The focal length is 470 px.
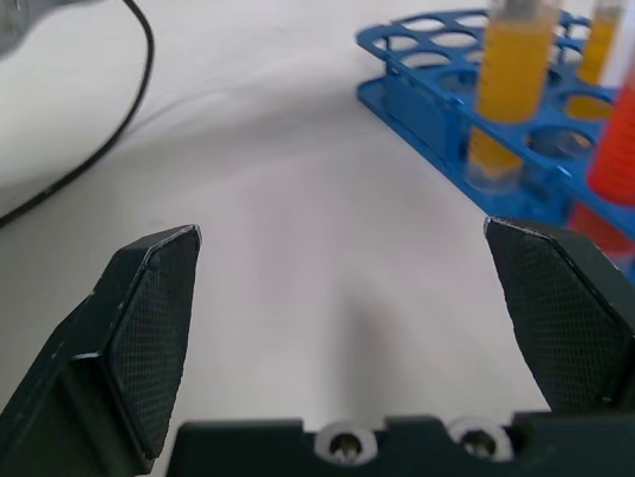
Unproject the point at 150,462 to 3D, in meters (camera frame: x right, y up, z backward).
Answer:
(-0.027, -0.036, -0.073)

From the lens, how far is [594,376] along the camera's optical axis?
68 millimetres

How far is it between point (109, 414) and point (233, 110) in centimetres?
28.9

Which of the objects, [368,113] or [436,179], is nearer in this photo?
[436,179]

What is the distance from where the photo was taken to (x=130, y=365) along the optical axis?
0.215 ft

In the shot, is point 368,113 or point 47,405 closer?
point 47,405

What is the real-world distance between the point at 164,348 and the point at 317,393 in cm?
9.5

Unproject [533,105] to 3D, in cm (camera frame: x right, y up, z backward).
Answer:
(9.8, 6.0, -21.1)

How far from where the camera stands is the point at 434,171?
0.260m

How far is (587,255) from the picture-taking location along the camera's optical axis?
0.075m

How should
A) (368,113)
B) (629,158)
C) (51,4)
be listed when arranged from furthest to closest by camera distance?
(368,113) → (51,4) → (629,158)

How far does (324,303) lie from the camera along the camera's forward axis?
193mm

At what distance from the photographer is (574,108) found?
0.755 ft

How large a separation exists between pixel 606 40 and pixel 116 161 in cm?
27.5

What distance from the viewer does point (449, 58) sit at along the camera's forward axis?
26.8 centimetres

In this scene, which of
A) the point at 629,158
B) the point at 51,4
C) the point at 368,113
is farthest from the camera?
the point at 368,113

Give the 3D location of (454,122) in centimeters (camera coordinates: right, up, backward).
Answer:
(7.0, 5.9, -23.9)

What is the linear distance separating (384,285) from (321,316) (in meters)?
0.031

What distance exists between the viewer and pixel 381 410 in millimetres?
158

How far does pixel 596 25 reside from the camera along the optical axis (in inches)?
8.55

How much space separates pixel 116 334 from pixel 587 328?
0.067 m

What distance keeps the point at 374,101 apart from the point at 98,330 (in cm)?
27.9

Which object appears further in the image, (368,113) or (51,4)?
(368,113)
